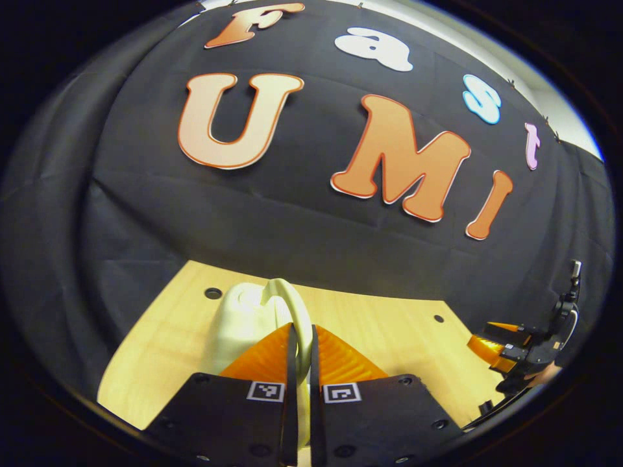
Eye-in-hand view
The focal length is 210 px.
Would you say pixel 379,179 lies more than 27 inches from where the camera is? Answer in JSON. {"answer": false}
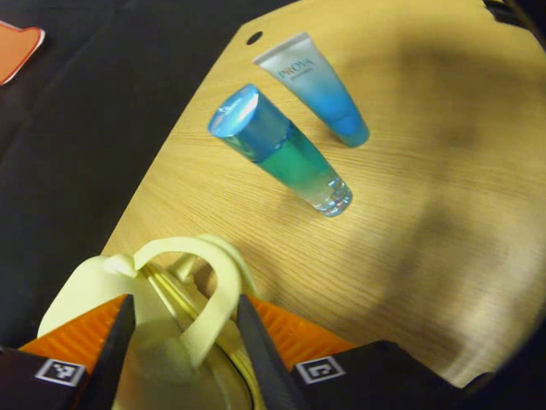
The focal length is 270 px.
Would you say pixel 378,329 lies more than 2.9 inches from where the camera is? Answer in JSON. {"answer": true}
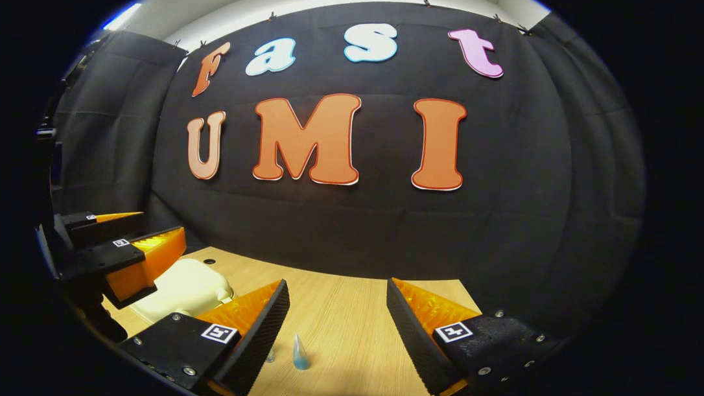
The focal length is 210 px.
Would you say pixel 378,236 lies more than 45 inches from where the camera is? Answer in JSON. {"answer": false}
